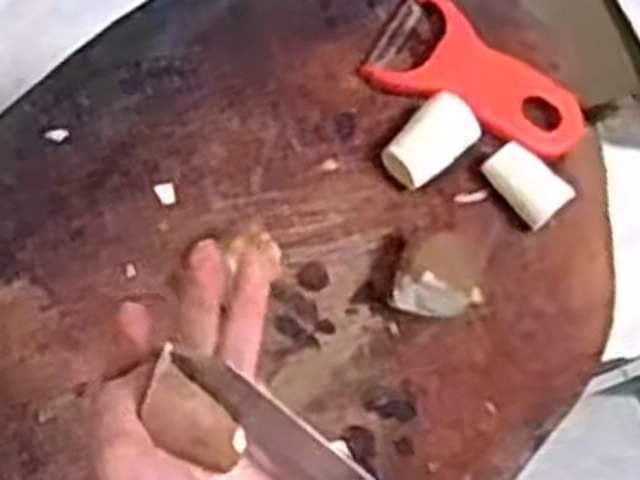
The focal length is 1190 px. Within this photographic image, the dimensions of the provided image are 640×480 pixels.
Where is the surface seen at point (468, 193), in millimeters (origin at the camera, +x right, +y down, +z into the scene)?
(76, -23, 619)

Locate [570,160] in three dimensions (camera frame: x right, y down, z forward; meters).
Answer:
(0.128, -0.040, 0.627)

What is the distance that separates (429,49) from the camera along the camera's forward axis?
0.638m

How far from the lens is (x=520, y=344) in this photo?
0.600 metres

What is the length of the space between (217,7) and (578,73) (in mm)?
231

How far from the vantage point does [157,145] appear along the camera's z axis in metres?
0.611

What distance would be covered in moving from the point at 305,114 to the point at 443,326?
0.435ft

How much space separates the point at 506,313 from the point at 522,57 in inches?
5.88

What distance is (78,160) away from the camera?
606 mm

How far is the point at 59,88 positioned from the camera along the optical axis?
0.616m

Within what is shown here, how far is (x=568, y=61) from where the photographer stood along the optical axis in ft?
2.440

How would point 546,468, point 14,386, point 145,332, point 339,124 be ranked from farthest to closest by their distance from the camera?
point 546,468
point 339,124
point 14,386
point 145,332

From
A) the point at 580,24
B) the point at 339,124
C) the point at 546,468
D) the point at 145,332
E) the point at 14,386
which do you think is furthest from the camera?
the point at 546,468

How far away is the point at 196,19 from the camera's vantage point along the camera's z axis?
2.073 feet

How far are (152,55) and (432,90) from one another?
147mm

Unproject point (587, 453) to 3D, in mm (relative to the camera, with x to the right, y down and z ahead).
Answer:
(310, 248, 1397)

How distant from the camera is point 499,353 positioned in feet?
1.947

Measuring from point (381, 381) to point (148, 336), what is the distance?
0.676ft

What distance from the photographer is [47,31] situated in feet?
3.129

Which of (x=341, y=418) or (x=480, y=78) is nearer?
(x=341, y=418)

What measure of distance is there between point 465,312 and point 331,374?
0.074 m

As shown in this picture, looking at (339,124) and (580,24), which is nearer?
(339,124)
